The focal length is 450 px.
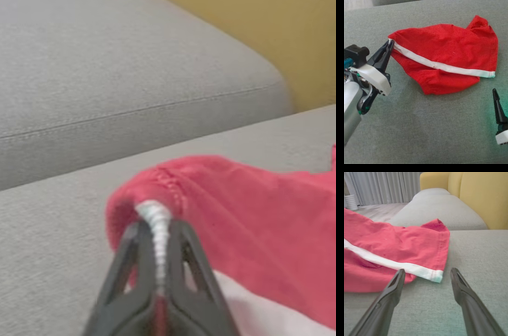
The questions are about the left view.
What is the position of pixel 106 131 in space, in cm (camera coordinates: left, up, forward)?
(6.7, 4.0, 50.1)

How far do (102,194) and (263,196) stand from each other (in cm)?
18.0

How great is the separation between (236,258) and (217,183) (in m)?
0.025

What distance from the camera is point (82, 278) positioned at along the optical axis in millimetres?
242

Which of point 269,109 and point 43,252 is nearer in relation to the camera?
point 43,252

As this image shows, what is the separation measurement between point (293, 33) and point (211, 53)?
15.9cm

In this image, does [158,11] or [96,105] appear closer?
[96,105]

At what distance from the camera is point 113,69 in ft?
1.802

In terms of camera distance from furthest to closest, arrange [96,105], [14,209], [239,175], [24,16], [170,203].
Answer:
[24,16] → [96,105] → [14,209] → [239,175] → [170,203]

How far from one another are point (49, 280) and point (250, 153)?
221 mm

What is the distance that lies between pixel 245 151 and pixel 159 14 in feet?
1.396

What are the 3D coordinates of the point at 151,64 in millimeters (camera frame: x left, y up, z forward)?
(21, 129, 577)

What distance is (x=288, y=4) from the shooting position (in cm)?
71.3

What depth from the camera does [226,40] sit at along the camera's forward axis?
0.719 metres

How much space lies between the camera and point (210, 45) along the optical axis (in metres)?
0.670

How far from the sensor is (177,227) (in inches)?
3.83

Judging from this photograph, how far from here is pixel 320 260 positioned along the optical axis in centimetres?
17.8

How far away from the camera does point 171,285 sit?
83 millimetres

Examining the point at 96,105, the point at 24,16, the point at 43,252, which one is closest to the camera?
the point at 43,252

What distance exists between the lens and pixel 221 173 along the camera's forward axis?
0.479 ft

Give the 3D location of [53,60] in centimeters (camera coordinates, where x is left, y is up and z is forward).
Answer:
(13.4, 12.5, 53.3)

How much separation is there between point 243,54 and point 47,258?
519mm

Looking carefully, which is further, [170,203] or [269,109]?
[269,109]
